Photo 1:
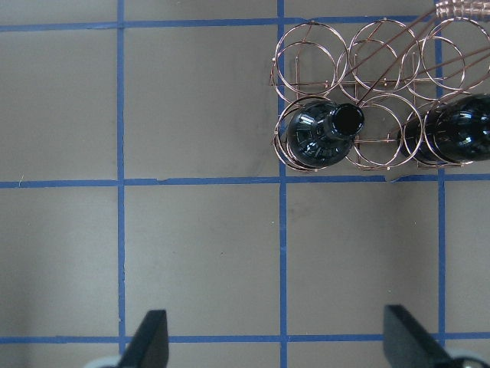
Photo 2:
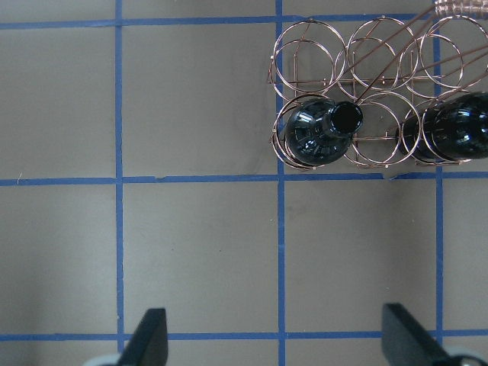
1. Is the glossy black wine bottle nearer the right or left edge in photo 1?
right
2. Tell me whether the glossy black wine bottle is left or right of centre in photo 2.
right
